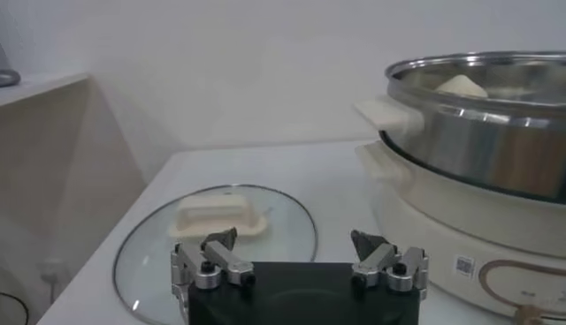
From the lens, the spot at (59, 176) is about 29.9 inches away.
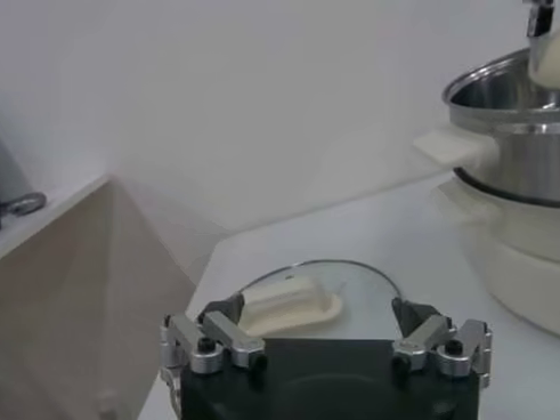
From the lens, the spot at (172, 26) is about 25.2 inches away.
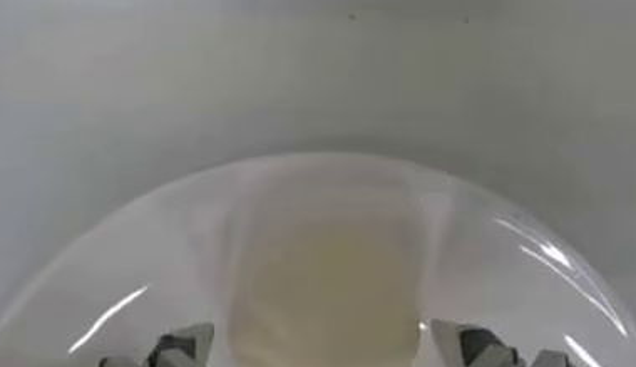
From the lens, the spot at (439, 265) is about 9.1 inches away.
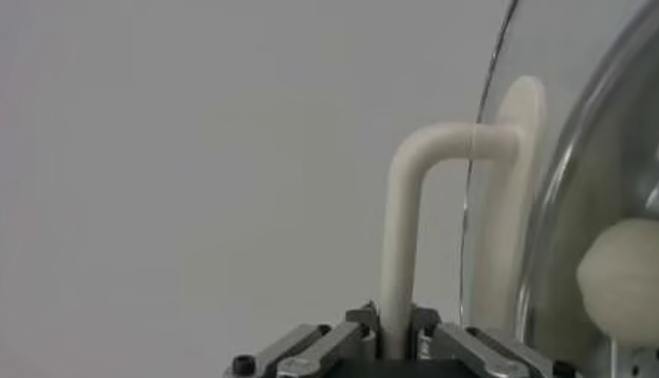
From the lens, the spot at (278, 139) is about 19.7 inches away.
